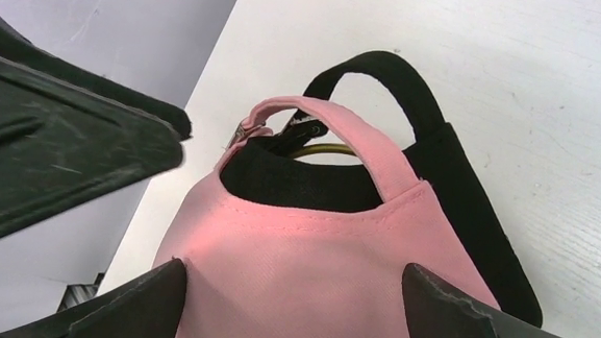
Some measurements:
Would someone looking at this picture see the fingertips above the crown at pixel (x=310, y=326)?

Yep.

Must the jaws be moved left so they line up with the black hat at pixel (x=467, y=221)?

nope

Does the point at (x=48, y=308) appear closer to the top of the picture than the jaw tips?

Nope.

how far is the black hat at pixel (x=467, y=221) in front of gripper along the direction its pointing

2.2cm in the pointing direction.

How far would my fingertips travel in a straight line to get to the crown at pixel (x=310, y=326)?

2.2cm.

